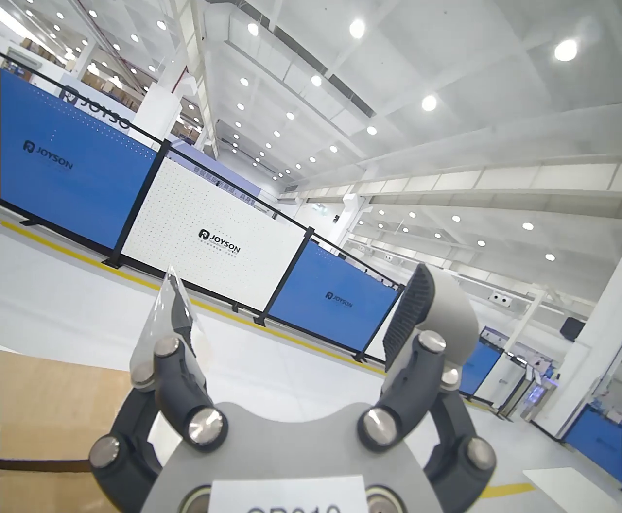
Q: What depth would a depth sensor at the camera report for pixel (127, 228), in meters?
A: 1.98 m.
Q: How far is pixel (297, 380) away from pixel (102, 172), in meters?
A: 2.29 m.
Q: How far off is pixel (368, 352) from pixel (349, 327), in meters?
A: 0.48 m.
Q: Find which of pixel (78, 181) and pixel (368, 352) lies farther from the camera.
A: Pixel (368, 352).
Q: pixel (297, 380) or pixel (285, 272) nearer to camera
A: Pixel (297, 380).
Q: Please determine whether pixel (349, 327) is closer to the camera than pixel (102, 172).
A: No.
